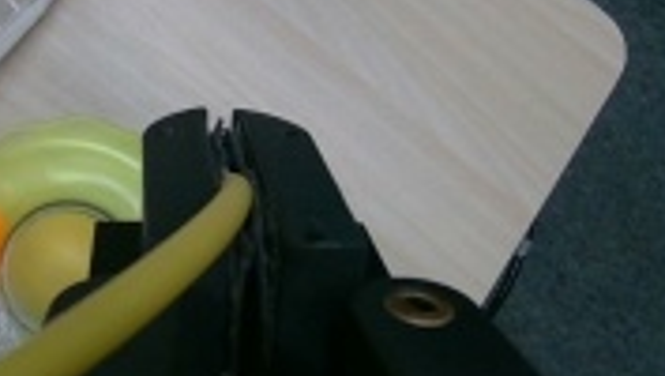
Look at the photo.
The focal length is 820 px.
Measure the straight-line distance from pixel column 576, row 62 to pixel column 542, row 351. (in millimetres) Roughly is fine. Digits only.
750
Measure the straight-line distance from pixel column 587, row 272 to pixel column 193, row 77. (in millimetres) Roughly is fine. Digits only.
902
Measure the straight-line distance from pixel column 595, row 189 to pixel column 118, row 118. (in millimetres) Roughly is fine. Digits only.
945
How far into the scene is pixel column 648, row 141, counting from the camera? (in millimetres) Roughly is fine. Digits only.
1255
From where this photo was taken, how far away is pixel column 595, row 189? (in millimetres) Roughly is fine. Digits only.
1216
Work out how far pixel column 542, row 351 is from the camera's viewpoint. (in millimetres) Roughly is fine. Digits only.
1159
